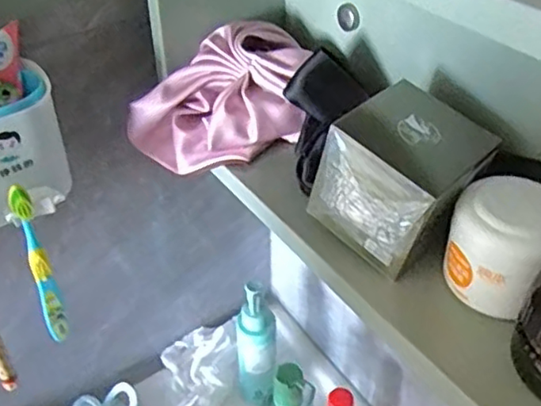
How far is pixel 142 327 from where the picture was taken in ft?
2.190

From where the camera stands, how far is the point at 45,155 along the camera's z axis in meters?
0.412

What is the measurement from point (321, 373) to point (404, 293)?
1.203 feet

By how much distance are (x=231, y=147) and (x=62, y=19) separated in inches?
6.29

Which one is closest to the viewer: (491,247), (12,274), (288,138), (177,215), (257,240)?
(491,247)

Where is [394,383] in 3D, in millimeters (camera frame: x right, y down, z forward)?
(119, 171, 608)

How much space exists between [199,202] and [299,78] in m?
0.241

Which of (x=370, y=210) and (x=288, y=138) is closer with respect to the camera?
(x=370, y=210)

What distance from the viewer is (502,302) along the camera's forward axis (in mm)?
316

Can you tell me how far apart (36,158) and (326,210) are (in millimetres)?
199

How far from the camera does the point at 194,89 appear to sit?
44.6 centimetres

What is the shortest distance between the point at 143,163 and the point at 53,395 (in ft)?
0.876

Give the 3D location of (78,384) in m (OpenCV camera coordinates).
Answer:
(-0.200, 0.187, 0.656)

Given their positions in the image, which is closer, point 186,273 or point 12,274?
point 12,274

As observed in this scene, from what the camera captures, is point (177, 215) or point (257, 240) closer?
point (177, 215)

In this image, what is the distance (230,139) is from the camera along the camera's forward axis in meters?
0.431

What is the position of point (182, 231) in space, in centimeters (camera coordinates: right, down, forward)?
(-8.9, 2.8, 63.0)

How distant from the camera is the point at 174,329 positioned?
69.9cm

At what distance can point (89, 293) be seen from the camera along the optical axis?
603mm

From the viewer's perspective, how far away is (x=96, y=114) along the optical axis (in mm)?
506

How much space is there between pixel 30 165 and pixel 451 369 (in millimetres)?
293

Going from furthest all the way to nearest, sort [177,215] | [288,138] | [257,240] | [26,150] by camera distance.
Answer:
[257,240] → [177,215] → [288,138] → [26,150]

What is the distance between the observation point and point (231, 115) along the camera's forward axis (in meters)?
0.428
